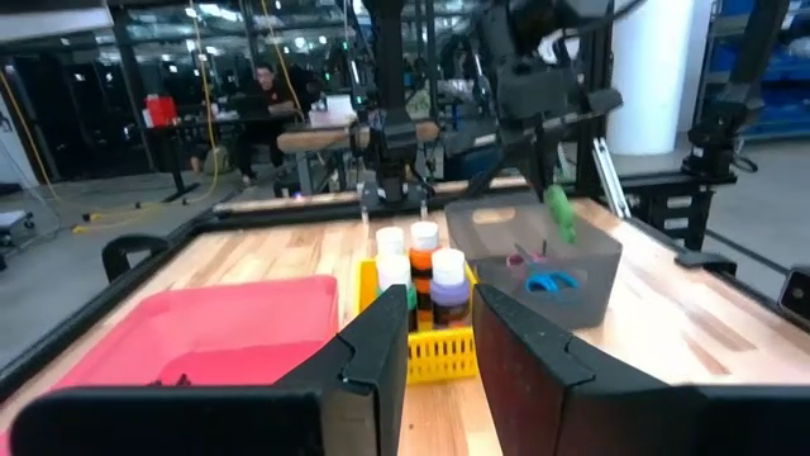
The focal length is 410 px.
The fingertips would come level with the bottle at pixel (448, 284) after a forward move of 0.203 meters.
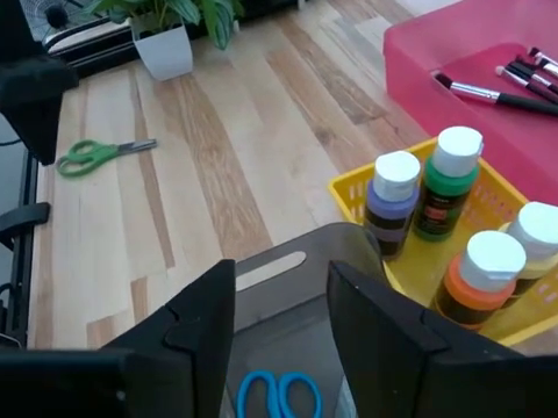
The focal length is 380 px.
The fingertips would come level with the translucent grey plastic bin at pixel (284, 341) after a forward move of 0.137 meters.
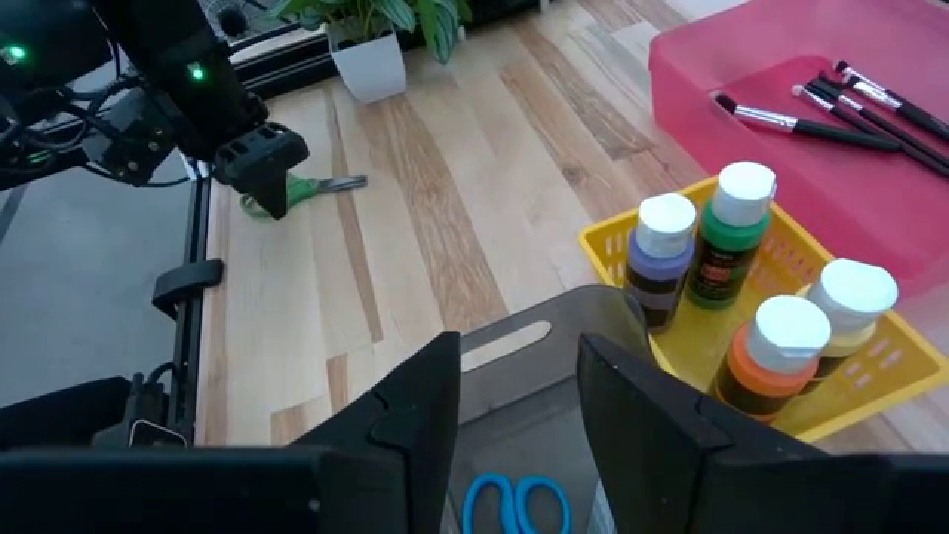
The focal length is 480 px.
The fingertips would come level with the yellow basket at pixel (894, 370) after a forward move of 0.107 meters.
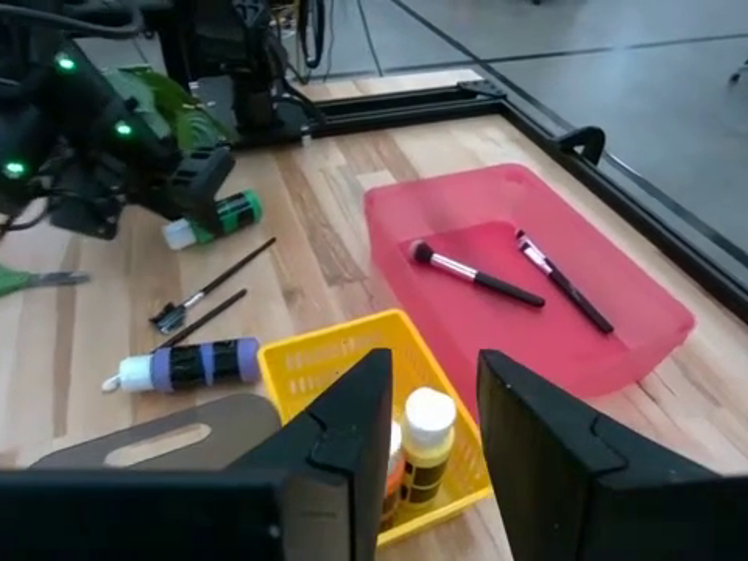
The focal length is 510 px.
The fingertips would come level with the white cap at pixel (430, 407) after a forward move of 0.138 meters.
